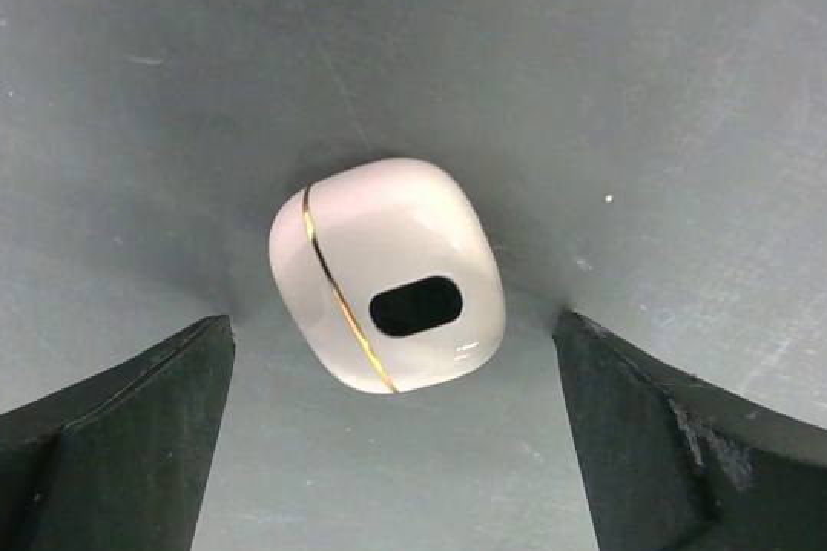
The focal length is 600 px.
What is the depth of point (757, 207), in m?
0.13
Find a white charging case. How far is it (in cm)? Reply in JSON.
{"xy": [385, 272], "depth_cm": 11.7}
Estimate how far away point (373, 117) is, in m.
0.12
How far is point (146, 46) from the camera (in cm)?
12.0
